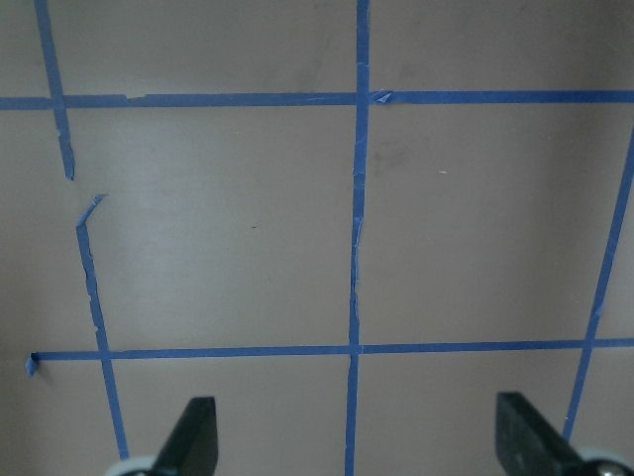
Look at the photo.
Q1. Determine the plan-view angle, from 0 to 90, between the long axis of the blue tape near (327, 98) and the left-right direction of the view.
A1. ~1 deg

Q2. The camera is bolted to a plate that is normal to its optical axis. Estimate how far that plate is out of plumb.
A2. ~70 deg

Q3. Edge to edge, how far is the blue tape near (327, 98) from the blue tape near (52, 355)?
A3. ~228 millimetres

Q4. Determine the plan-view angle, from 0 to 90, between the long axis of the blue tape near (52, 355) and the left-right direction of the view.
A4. ~1 deg

